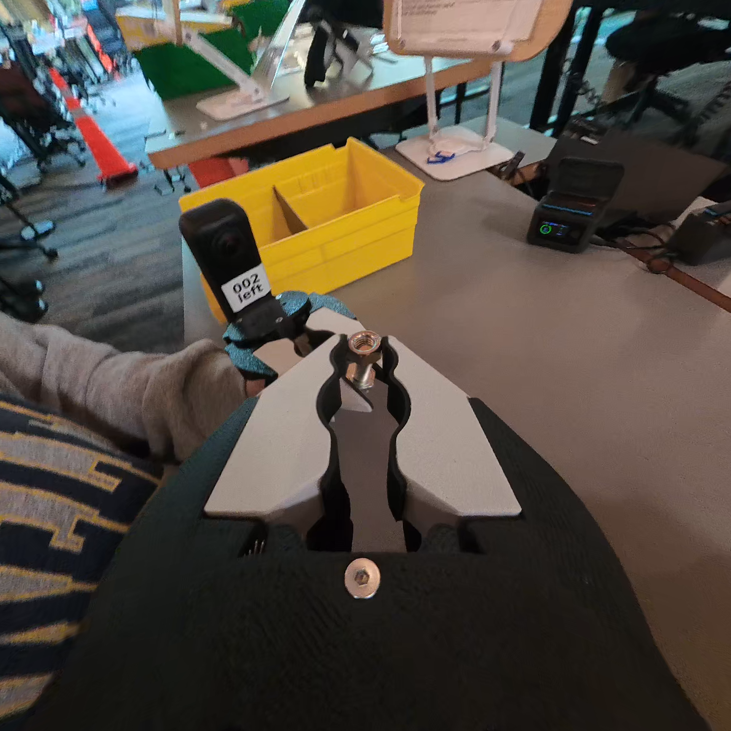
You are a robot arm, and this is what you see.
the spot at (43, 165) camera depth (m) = 3.40
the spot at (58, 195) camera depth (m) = 2.78
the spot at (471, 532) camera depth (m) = 0.06
